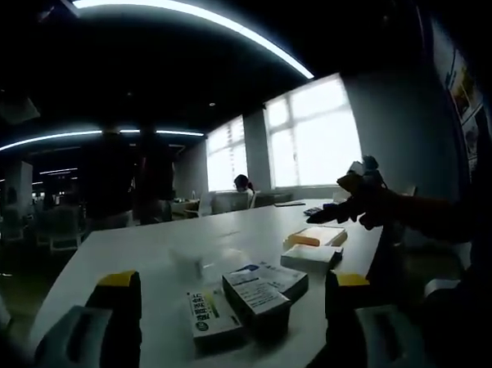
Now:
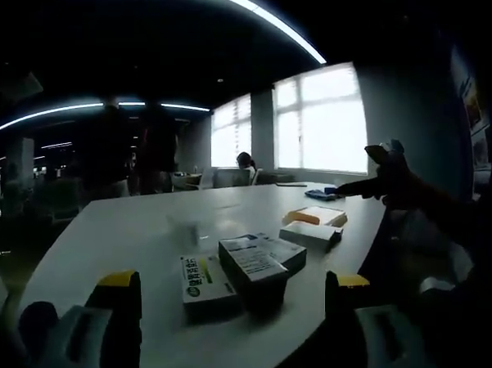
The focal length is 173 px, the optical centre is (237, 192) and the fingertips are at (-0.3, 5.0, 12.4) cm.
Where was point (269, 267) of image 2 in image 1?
[272, 299]
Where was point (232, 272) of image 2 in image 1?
[238, 306]
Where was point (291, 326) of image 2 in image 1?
[295, 352]
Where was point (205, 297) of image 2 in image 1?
[214, 331]
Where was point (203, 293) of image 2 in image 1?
[211, 328]
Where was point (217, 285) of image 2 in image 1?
[224, 319]
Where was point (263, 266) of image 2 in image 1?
[266, 298]
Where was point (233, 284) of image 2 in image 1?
[239, 317]
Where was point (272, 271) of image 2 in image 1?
[275, 303]
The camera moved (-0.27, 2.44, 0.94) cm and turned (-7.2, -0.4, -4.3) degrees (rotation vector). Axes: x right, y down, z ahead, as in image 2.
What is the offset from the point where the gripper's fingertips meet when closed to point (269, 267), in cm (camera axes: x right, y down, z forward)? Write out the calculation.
Match in image 1: (272, 299)
Lens distortion: too large to triangulate
Depth by eye ≈ 19.6 cm
Right of the camera ≈ 3.9 cm
Down from the camera ≈ 9.2 cm
Offset = (right, down, depth) - fingertips = (3.9, 9.2, 19.6) - (-0.3, 5.0, 12.4) = (4.2, 4.2, 7.2) cm
Between the fingers? no
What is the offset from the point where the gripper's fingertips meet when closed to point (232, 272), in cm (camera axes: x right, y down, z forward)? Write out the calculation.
Match in image 1: (238, 306)
Lens distortion: too large to triangulate
Depth by eye ≈ 21.4 cm
Right of the camera ≈ -0.6 cm
Down from the camera ≈ 10.7 cm
Offset = (right, down, depth) - fingertips = (-0.6, 10.7, 21.4) - (-0.3, 5.0, 12.4) = (-0.3, 5.7, 9.0) cm
Between the fingers? no
